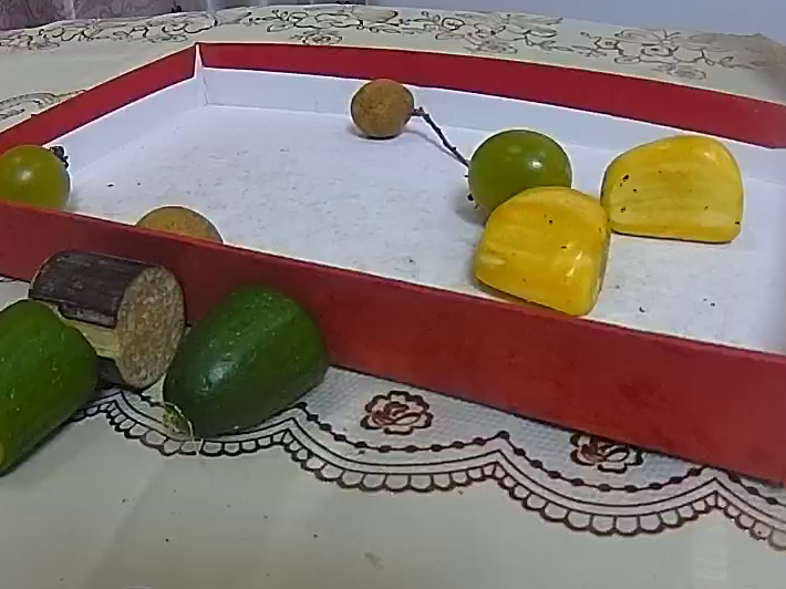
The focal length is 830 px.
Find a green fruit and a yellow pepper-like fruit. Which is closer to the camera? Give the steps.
Green fruit: pixel (510, 162), depth ≈ 26.1 cm
Yellow pepper-like fruit: pixel (548, 237), depth ≈ 23.4 cm
Depths: 23.4 < 26.1
Closer to the camera: yellow pepper-like fruit
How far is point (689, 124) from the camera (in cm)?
31.7
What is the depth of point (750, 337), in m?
0.23
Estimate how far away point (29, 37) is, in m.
0.60
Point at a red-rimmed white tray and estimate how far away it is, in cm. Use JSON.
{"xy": [707, 352], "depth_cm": 16.9}
